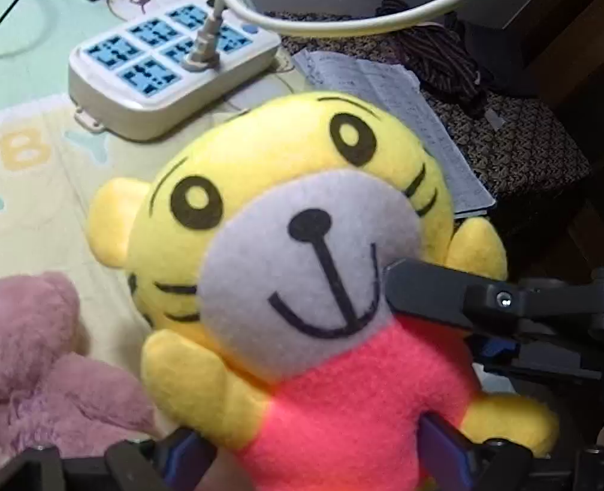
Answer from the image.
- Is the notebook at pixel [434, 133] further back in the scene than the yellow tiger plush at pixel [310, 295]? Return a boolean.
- True
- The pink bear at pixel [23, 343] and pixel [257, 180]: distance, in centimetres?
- 11.7 cm
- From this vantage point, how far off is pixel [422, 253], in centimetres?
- 14.0 cm
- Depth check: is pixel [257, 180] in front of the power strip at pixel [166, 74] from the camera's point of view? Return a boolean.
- True
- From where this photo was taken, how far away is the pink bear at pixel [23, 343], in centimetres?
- 15.0 cm
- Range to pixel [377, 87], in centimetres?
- 63.5 cm
